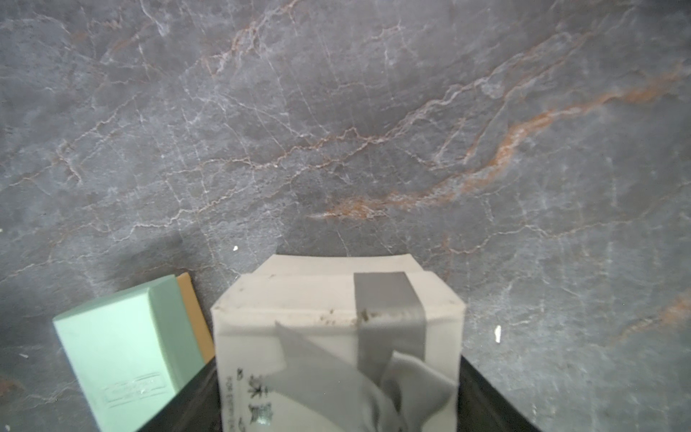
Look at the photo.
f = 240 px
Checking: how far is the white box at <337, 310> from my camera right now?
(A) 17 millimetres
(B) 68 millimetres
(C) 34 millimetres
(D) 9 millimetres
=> B
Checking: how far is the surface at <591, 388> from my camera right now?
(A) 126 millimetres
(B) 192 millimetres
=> A
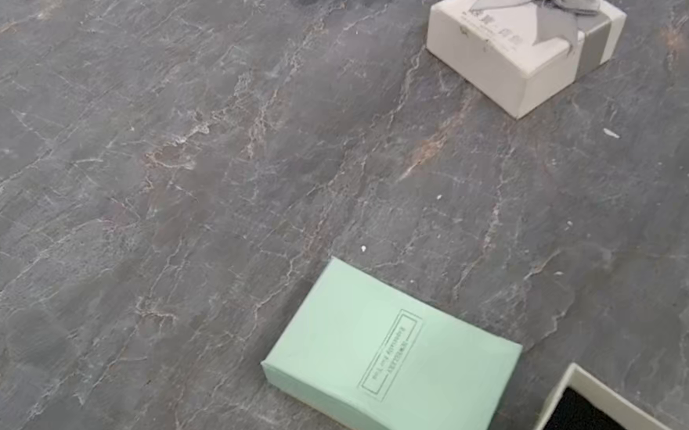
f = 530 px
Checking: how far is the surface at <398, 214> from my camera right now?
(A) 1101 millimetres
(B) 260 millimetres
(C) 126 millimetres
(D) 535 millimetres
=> B
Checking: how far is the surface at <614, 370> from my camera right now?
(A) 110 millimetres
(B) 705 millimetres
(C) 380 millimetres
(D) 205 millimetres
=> D
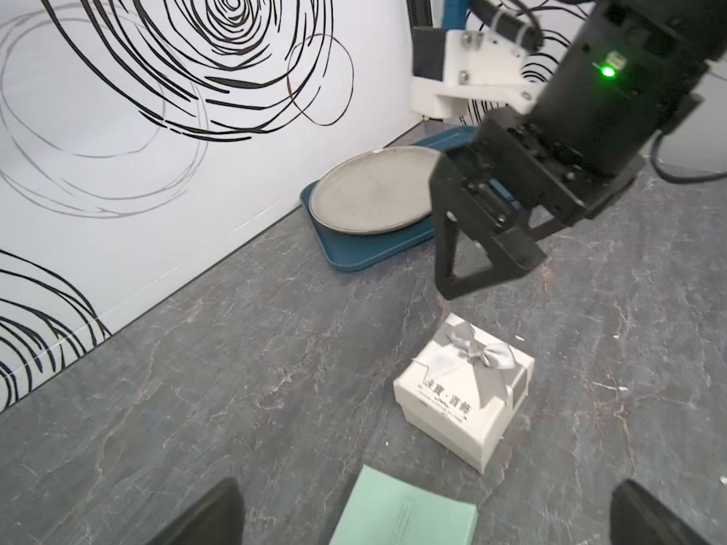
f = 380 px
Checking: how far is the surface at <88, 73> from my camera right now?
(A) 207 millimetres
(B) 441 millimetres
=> B
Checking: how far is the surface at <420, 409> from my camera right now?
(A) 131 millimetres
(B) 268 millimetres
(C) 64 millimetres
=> B
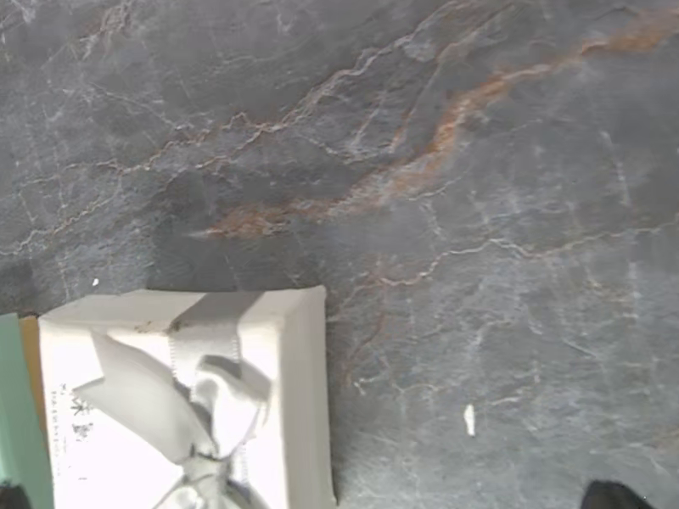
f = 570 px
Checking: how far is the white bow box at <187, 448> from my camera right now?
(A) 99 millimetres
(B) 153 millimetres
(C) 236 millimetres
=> B
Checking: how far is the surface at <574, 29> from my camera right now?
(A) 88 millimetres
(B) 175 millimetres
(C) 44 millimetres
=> B
